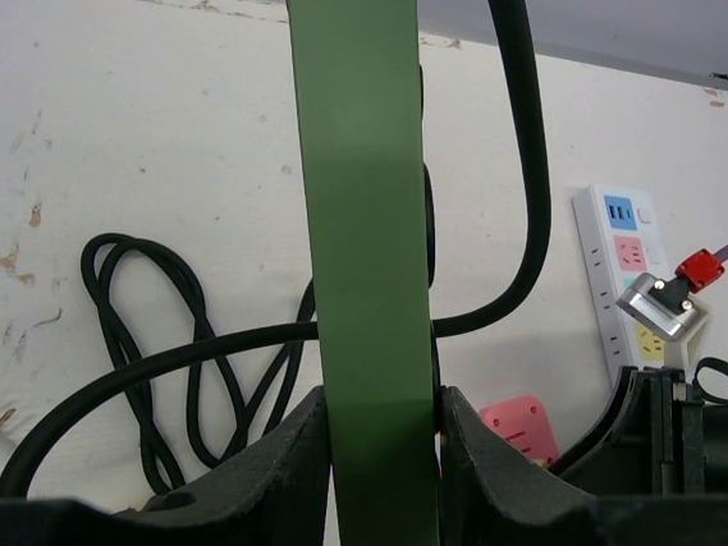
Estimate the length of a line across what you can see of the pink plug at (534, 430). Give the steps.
True size ≈ 5.7 cm
Edges: (500, 403), (556, 448)
Apparent size = √((556 − 500)² + (448 − 403)²) = 72 px
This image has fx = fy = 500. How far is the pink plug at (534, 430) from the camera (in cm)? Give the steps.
Depth = focal length × true size ÷ apparent size = 500 × 5.7 ÷ 72 = 39.6 cm
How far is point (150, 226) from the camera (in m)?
0.327
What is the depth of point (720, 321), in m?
0.532
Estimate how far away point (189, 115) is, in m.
0.362
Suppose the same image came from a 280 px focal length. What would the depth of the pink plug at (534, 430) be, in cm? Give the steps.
Depth = focal length × true size ÷ apparent size = 280 × 5.7 ÷ 72 = 22.2 cm
